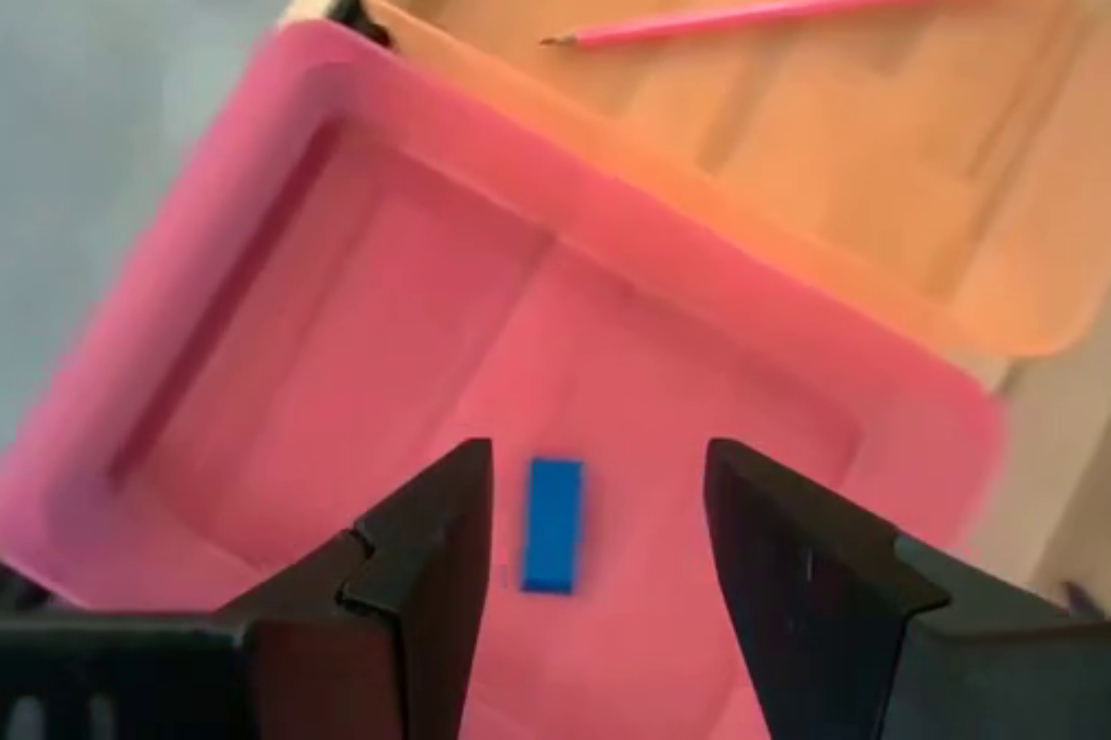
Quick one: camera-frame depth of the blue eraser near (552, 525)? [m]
0.259

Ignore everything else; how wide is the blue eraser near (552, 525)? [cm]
2.0

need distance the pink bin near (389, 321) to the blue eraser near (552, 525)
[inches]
3.9

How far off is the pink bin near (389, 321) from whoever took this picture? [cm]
27.5

